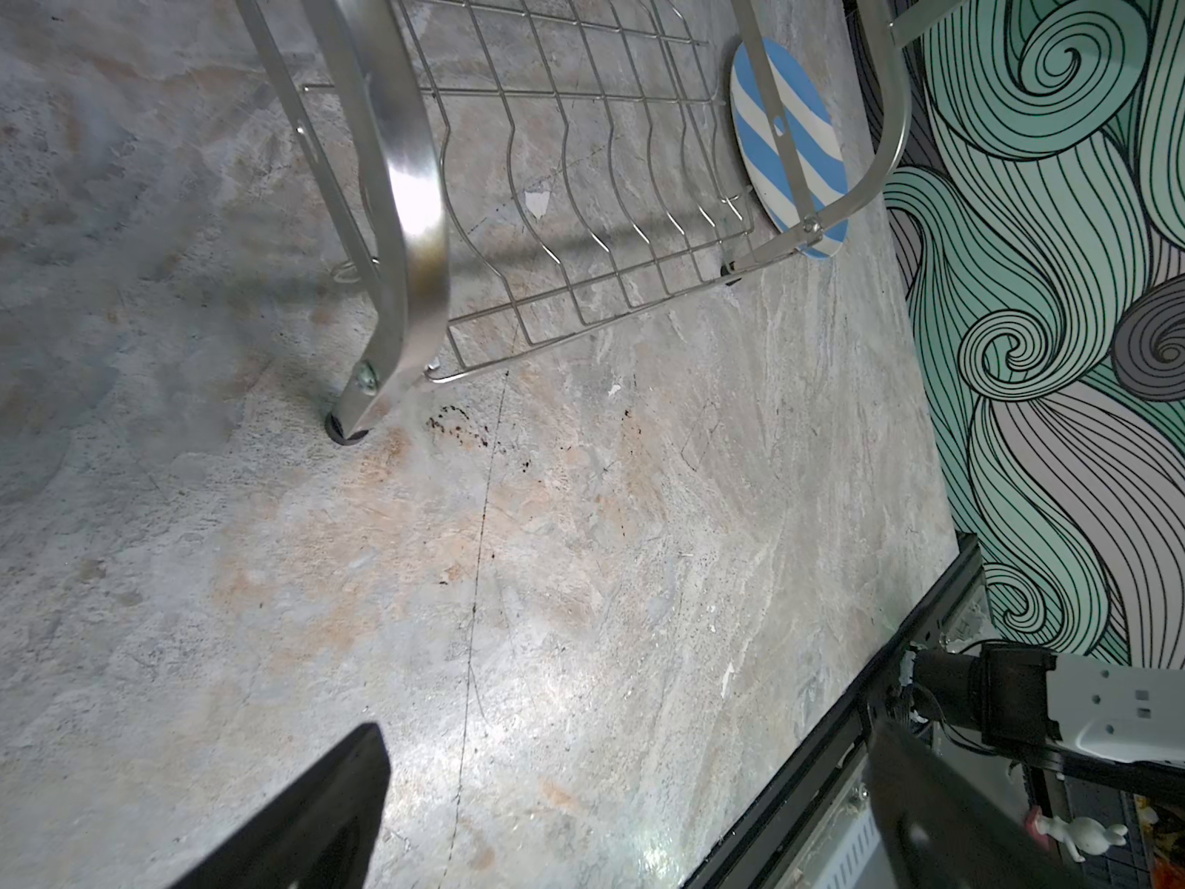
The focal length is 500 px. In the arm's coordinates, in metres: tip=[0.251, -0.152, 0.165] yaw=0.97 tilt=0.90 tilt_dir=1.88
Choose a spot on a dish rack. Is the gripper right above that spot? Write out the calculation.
Dish rack: pixel (409, 232)
Going straight down, the gripper lands at: (396, 643)
Gap right in the picture ≈ -0.040 m, ignoring height (the point only appears right of the landing spot because of the viewpoint)
Gap up in the picture ≈ 0.094 m
Picture right, in the arm's axes = (cos(yaw), sin(yaw)) = (cos(0.97), sin(0.97)) = (0.565, 0.825)
Picture up, in the arm's axes = (-sin(yaw), cos(yaw)) = (-0.825, 0.565)
Move = gap right × picture right + gap up × picture up = -0.040 × (0.565, 0.825) + 0.094 × (-0.825, 0.565) = (-0.100, 0.020) m
Target = tip + move = (0.251, -0.152) + (-0.100, 0.020) = (0.151, -0.132) m
Distance to move = √((-0.100)² + 0.020²) = 0.102 m
Lined up (within 0.02 m)? 0.102 ≥ 0.02, so no
